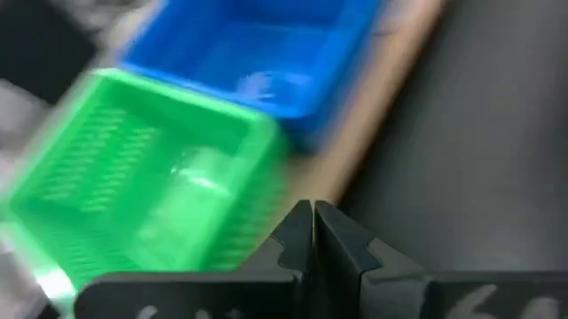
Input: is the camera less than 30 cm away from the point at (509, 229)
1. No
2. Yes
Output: 2
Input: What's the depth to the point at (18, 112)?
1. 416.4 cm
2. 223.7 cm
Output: 2
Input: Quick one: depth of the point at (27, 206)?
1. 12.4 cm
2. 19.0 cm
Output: 2
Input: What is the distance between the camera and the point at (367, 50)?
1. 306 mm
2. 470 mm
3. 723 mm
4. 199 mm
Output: 4
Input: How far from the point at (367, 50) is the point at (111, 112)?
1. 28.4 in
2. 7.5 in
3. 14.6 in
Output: 2
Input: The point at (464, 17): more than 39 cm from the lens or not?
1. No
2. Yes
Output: 1
